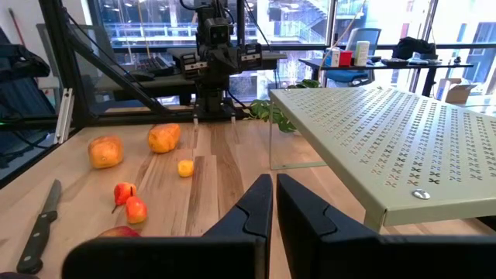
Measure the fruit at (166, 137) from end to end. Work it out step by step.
Actual span ≈ 6.7 cm
Opposite edges: (148, 140), (179, 136)
Span in the image = √((179 − 148)² + (140 − 136)²) = 31 px
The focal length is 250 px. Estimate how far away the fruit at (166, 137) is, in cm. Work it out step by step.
Distance from the camera = focal length × actual span / span in the image = 250 × 6.7 / 31 = 54.0 cm
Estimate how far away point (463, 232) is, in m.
0.327
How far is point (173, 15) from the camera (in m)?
3.162
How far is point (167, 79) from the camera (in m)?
1.009
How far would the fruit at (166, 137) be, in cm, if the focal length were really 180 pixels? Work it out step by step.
Distance from the camera = focal length × actual span / span in the image = 180 × 6.7 / 31 = 38.9 cm
